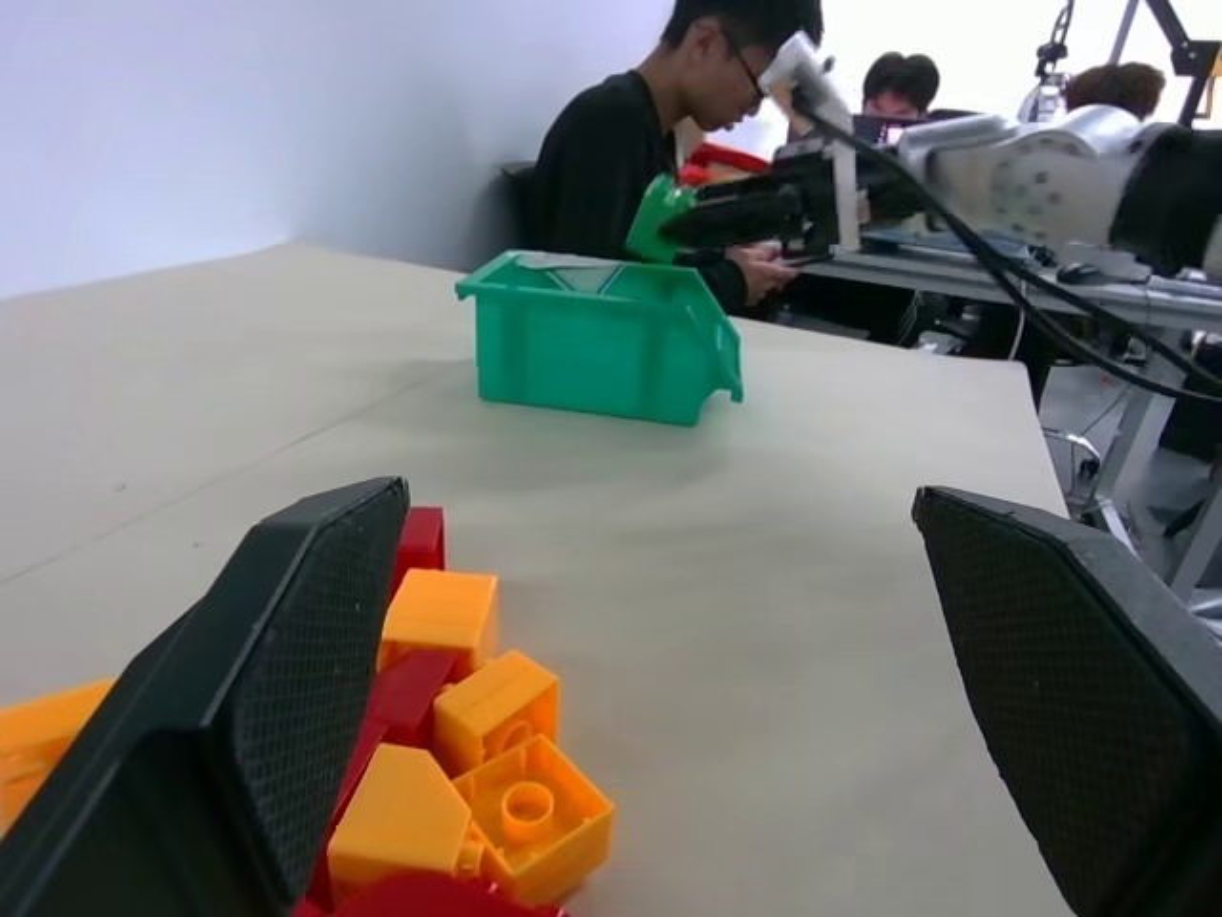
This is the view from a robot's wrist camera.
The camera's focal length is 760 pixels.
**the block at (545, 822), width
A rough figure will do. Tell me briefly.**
The block at (545, 822): about 0.03 meters.

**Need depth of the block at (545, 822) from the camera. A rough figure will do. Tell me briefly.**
0.17 meters from the camera.

